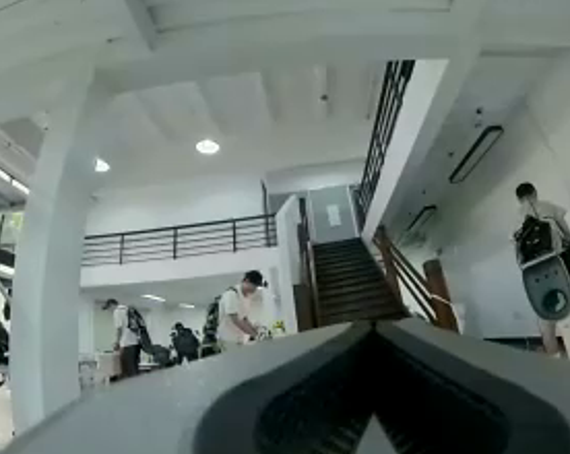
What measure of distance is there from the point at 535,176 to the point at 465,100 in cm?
116.4

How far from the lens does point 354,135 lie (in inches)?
283.49

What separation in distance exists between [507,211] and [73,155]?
411.6 centimetres

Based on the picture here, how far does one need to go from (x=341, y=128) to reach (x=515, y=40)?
581.3 centimetres

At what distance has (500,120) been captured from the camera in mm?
2775

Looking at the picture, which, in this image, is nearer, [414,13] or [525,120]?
[414,13]

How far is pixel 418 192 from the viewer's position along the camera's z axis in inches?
180.40

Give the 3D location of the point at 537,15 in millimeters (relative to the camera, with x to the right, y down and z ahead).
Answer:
(1806, -1531, 1447)

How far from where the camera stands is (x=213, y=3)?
1.563 metres

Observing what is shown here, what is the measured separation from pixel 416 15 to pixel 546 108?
70.93 inches

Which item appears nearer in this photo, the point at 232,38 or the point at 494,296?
the point at 232,38

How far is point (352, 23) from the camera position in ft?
5.150

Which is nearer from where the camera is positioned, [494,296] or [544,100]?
[544,100]

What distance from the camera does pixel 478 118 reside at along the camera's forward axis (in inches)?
107.90

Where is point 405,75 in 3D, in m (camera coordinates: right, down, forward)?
(1.230, -1.594, 2.834)

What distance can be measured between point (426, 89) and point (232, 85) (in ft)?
14.056

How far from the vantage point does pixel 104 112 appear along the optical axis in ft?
5.821

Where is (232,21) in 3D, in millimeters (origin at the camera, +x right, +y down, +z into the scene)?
(-378, -1228, 1682)

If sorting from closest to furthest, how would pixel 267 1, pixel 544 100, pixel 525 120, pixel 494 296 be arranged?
pixel 267 1 < pixel 544 100 < pixel 525 120 < pixel 494 296

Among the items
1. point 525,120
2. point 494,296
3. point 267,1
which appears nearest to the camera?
point 267,1

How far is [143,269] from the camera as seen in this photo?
6.743 metres

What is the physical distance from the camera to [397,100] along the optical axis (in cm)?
326.7

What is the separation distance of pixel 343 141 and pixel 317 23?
5.780 m
